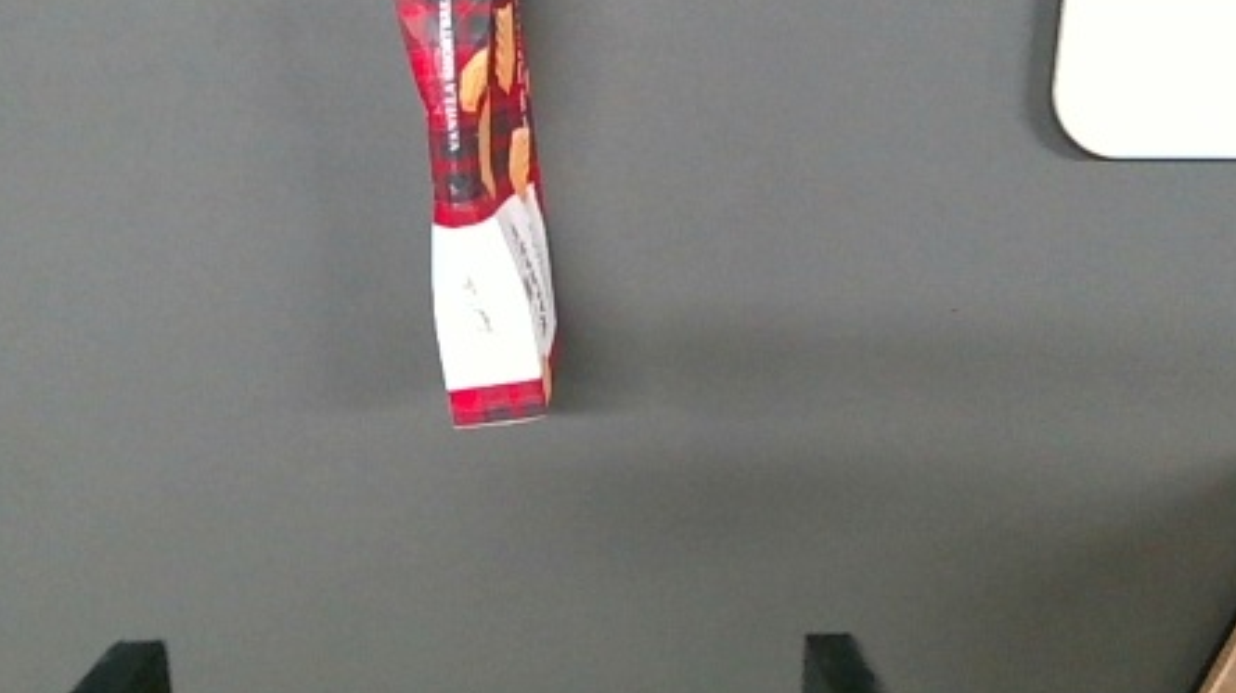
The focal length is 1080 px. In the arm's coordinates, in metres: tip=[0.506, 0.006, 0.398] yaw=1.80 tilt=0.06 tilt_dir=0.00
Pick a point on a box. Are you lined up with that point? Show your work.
Box: pixel (491, 215)
Spot straight below the gripper: (538, 242)
Offset right in the picture: about -0.018 m
Offset up in the picture: about 0.021 m
Picture right, in the arm's axes = (cos(yaw), sin(yaw)) = (cos(1.80), sin(1.80)) = (-0.227, 0.974)
Picture up, in the arm's axes = (-sin(yaw), cos(yaw)) = (-0.974, -0.227)
Move = offset right * picture right + offset up * picture up = -0.018 * (-0.227, 0.974) + 0.021 * (-0.974, -0.227) = (-0.016, -0.022) m
Target = tip + move = (0.506, 0.006) + (-0.016, -0.022) = (0.490, -0.016) m
Distance to move = sqrt((-0.016)^2 + (-0.022)^2) = 0.027 m
Lined up (within 0.02 m)? 0.027 >= 0.02, so no
